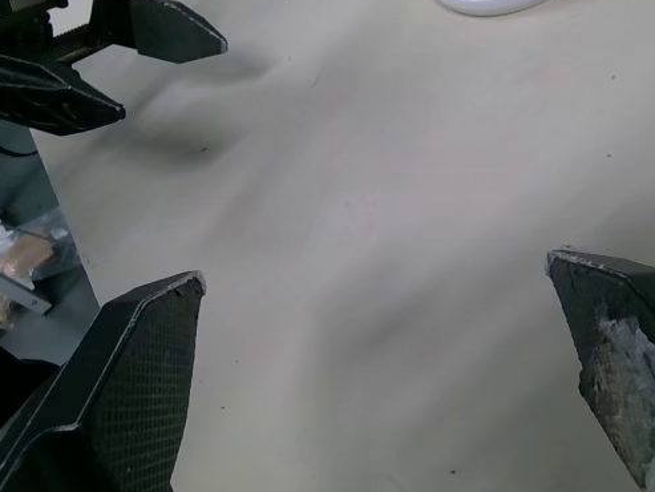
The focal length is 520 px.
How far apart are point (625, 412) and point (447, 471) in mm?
65

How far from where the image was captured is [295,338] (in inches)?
6.82

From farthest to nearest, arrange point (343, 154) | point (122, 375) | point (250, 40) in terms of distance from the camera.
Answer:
point (250, 40)
point (343, 154)
point (122, 375)

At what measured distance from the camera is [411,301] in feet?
0.526

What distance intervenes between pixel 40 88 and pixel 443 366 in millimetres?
171

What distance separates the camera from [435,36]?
0.222 metres

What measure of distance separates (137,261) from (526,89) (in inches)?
6.80

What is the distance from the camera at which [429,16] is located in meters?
0.232

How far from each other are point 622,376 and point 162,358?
0.069 m

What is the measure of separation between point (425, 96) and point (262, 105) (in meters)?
0.083

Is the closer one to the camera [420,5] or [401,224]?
[401,224]

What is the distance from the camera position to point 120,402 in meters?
0.067

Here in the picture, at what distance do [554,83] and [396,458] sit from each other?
0.138m

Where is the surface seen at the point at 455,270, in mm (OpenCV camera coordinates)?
(39, 8, 159)

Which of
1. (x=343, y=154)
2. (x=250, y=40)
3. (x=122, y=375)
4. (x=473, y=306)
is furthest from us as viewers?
(x=250, y=40)

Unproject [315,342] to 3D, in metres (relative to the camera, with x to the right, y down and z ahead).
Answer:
(-0.004, 0.032, 0.169)

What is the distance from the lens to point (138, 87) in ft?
1.013

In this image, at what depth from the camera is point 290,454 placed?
15.3 cm

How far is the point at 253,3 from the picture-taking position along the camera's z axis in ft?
1.009

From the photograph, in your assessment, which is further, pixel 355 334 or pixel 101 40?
pixel 101 40

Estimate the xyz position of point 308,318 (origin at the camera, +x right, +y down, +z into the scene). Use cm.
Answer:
(-0.6, 2.5, 17.5)

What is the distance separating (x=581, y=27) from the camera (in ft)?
0.628

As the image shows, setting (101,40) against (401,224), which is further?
(101,40)
